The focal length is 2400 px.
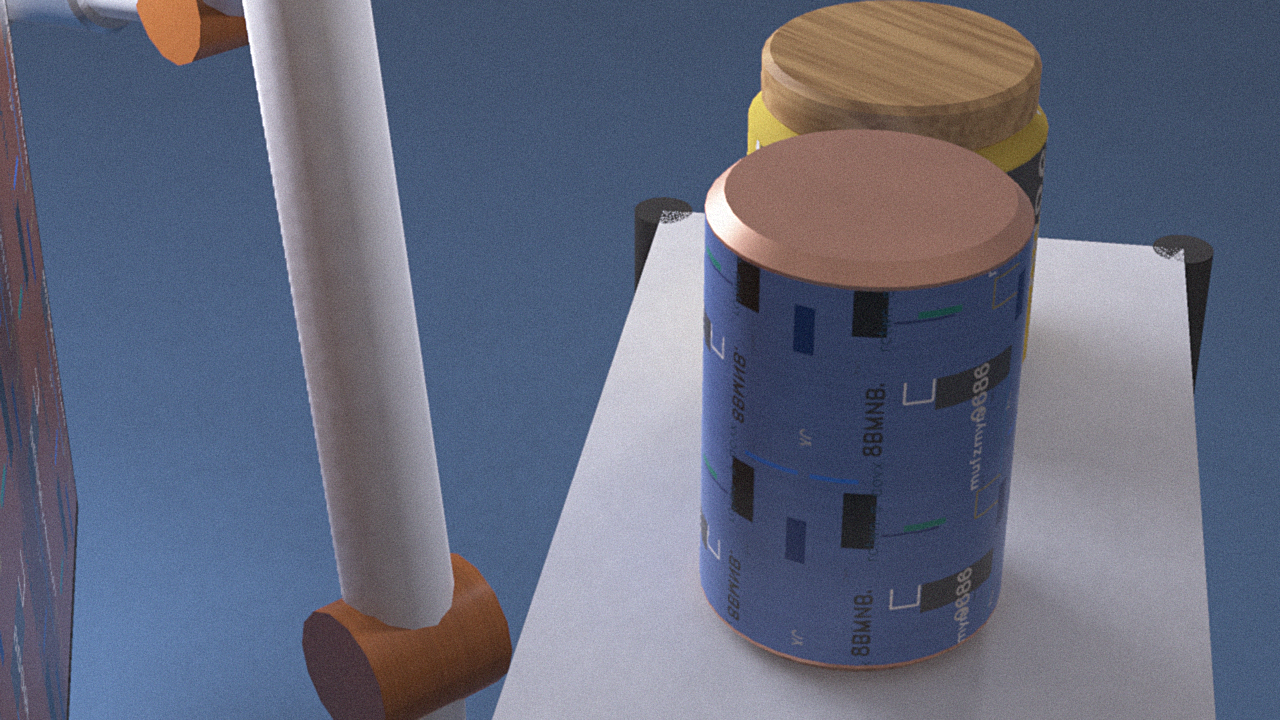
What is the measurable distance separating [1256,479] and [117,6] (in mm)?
721

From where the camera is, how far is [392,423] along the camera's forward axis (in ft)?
3.150

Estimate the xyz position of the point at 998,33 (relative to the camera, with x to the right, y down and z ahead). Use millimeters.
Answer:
(98, -89, 657)

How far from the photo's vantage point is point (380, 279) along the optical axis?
937 mm

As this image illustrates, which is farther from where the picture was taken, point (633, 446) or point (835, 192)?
point (633, 446)

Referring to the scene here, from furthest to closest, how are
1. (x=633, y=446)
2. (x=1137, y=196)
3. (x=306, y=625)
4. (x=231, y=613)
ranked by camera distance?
(x=1137, y=196), (x=231, y=613), (x=306, y=625), (x=633, y=446)

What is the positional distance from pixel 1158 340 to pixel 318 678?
0.457 meters

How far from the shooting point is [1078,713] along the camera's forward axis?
55.5cm

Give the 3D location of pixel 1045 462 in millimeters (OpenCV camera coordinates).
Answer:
(109, 28, 646)

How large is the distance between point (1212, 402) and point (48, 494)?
30.61 inches

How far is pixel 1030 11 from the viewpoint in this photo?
2051 millimetres

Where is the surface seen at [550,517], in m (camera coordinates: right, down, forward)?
(-0.052, 0.091, 1.396)

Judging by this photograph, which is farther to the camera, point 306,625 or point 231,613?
point 231,613

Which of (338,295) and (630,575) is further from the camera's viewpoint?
(338,295)

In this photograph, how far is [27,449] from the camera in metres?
0.956

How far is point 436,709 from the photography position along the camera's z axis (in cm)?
101.5

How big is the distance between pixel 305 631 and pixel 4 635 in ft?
0.683

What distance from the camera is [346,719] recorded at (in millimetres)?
1018

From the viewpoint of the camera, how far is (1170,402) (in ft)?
2.207

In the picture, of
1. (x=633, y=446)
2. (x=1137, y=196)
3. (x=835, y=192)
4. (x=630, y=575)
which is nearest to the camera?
(x=835, y=192)

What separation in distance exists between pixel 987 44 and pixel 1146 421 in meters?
0.113

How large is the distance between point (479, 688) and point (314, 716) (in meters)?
0.235

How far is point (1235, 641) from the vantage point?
1.294 meters
